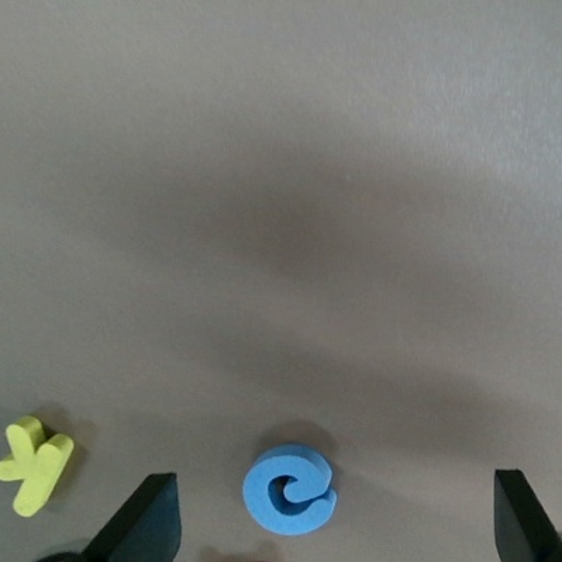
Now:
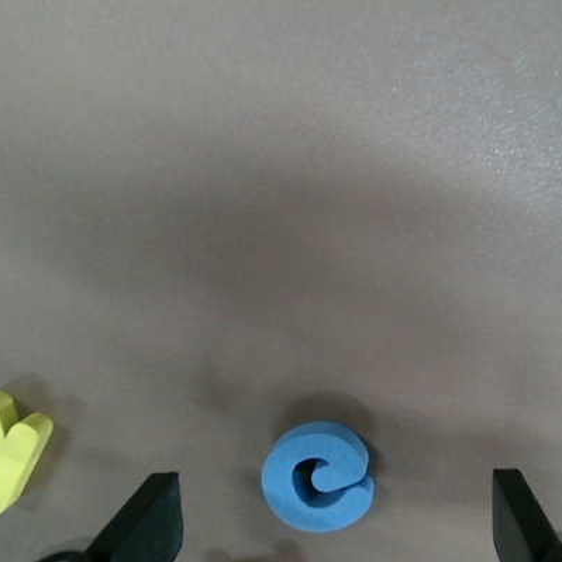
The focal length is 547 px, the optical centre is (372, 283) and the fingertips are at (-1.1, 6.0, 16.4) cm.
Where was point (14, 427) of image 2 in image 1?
[42, 447]
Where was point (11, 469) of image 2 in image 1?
[40, 480]
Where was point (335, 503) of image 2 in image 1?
[304, 512]
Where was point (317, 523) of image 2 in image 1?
[289, 527]
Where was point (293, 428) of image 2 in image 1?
[268, 450]
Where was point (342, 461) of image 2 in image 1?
[308, 478]
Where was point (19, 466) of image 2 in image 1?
[46, 478]
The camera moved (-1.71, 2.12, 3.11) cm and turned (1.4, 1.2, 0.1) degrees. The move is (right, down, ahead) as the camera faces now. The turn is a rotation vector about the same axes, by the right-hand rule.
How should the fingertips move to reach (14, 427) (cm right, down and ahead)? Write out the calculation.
Same point in image 1: (42, 447)
Lens distortion: small
Corrected for the turn = (42, 447) rotated by (-1.4, -1.2, -0.1) degrees = (24, 465)
Disparity in y = 465 − 427 = 38 px
Pixels from centre = 465 − 283 = 182 px
Depth = (focal length × move down − pixels from centre × move ahead) / disparity = (547 × 2.12 − 182 × 3.11) / 38 = (1159.64 − 566.02) / 38 = 593.62 / 38 = 15.6 cm
Right of the camera = (x − centre x) × depth / focal length = (14 − 372) × 15.6 / 547 = -10.2 cm
Down from the camera = (y − centre y) × depth / focal length = (427 − 283) × 15.6 / 547 = 4.1 cm
From the fingertips = (right, down, depth) − fingertips = (-10.2, 4.1, 15.6) − (-1.1, 6.0, 16.4) = (-9.1, -1.9, -0.8) cm
Between the fingers? no
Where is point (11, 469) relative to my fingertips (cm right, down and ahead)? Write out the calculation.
Same point in image 1: (40, 480)
Lens distortion: small
Corrected for the turn = (40, 480) rotated by (-1.4, -1.2, -0.1) degrees = (21, 499)
Disparity in y = 499 − 469 = 30 px
Pixels from centre = 499 − 283 = 216 px
Depth = (focal length × move down − pixels from centre × move ahead) / disparity = (547 × 2.12 − 216 × 3.11) / 30 = (1159.64 − 671.76) / 30 = 487.88 / 30 = 16.3 cm
Right of the camera ≈ -10.9 cm
Down from the camera ≈ 5.6 cm
From the fingertips = (right, down, depth) − fingertips = (-10.9, 5.6, 16.3) − (-1.1, 6.0, 16.4) = (-9.8, -0.4, -0.1) cm
Between the fingers? no
